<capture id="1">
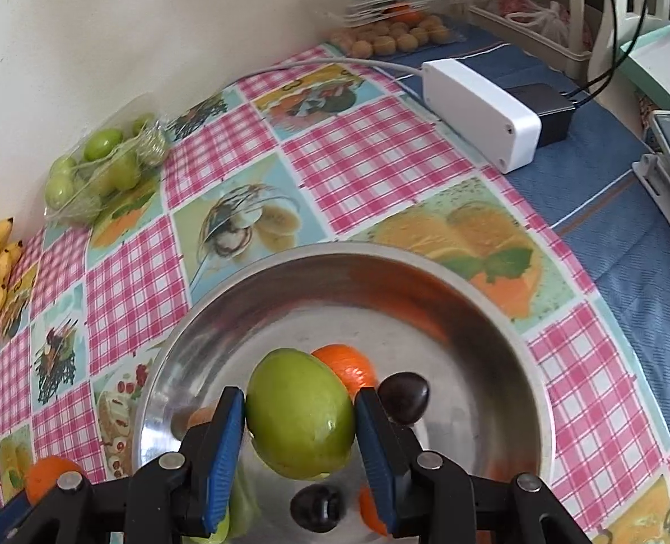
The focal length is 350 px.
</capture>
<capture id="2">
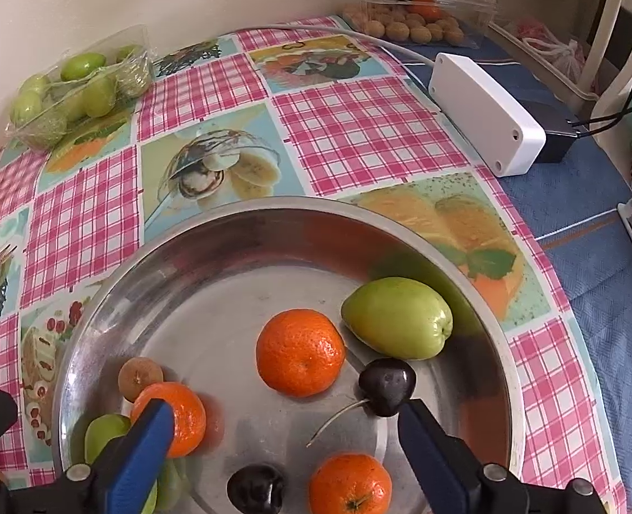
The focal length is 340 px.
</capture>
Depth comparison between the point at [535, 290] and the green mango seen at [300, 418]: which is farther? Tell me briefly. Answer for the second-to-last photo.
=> The point at [535, 290] is further.
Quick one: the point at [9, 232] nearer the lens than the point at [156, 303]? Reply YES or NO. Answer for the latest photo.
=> NO
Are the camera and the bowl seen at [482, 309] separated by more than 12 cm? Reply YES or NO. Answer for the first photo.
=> YES
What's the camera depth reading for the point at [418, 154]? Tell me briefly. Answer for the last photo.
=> Approximately 23.6 cm.
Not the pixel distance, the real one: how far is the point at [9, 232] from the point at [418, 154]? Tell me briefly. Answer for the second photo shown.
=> I'd say 37.0 cm.
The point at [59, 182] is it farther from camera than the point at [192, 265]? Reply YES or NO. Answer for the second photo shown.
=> YES
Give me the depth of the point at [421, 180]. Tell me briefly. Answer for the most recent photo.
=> Around 22.2 cm.
